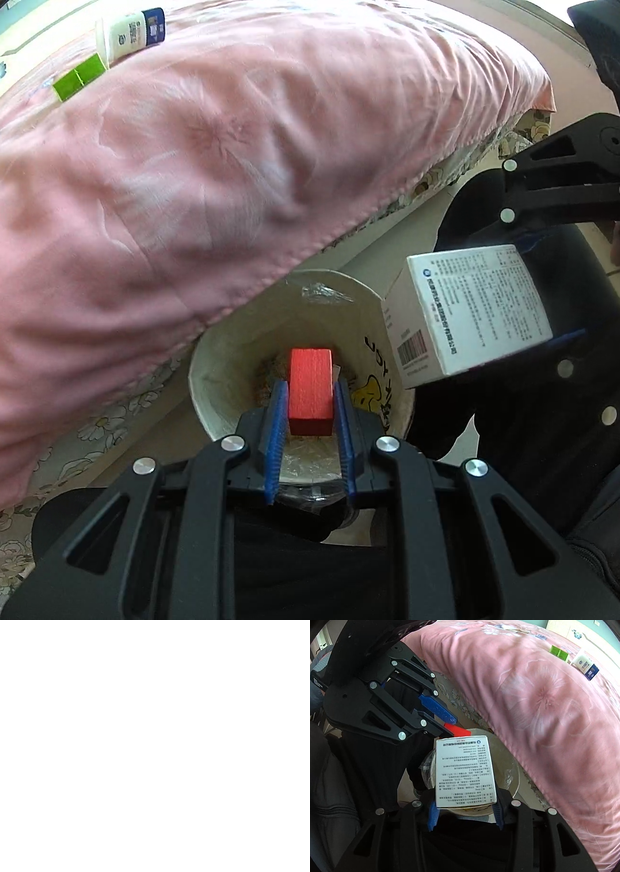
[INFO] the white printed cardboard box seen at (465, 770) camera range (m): 0.091
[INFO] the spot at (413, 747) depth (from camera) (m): 0.312
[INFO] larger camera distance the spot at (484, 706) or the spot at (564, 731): spot at (484, 706)
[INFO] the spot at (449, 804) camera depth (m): 0.080
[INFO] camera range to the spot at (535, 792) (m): 0.292
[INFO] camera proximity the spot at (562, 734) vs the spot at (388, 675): spot at (388, 675)
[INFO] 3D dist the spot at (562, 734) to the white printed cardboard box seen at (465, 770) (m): 0.148
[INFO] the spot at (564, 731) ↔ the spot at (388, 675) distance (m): 0.220
